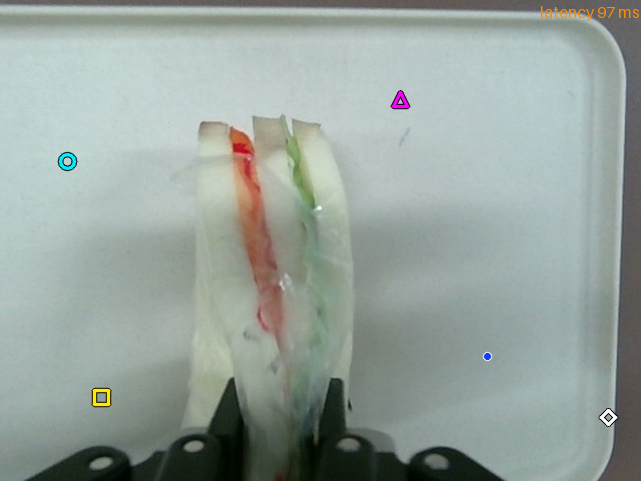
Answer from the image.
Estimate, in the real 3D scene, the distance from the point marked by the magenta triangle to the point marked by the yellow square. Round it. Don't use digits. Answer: Twenty centimetres.
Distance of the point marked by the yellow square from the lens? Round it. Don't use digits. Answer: Twenty-three centimetres.
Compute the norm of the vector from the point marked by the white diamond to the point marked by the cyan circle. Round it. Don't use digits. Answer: Thirty-two centimetres.
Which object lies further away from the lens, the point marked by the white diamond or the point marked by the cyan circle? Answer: The point marked by the white diamond.
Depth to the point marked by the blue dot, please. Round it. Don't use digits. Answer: Twenty-eight centimetres.
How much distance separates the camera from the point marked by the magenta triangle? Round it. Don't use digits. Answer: Twenty-five centimetres.
